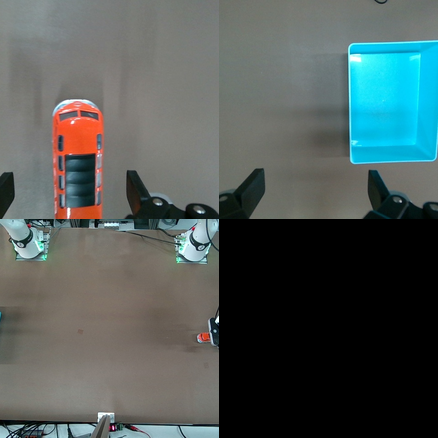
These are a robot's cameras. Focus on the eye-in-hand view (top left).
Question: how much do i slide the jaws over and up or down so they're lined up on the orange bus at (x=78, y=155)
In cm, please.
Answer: 0.6 centimetres to the right / 1.7 centimetres up.

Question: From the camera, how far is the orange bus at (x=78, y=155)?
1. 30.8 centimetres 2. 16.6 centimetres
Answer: 2

